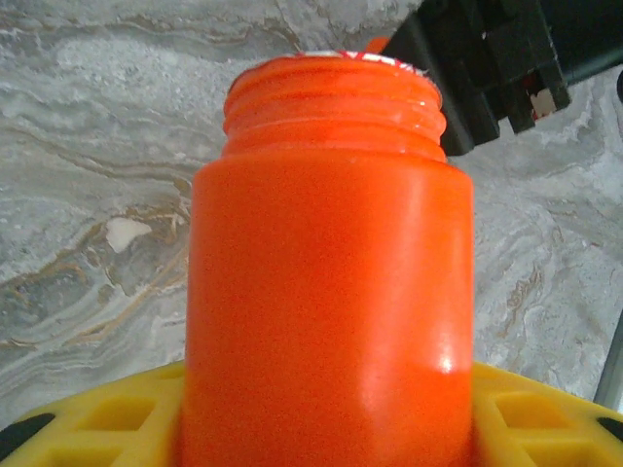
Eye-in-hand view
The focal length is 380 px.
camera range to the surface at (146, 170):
21.9 centimetres.
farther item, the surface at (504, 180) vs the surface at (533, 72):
The surface at (504, 180).
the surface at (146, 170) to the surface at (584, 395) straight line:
32.5 centimetres.
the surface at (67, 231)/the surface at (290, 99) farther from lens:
The surface at (67, 231).
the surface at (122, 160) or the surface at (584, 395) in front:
The surface at (122, 160).
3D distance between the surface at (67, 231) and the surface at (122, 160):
5.0 centimetres.
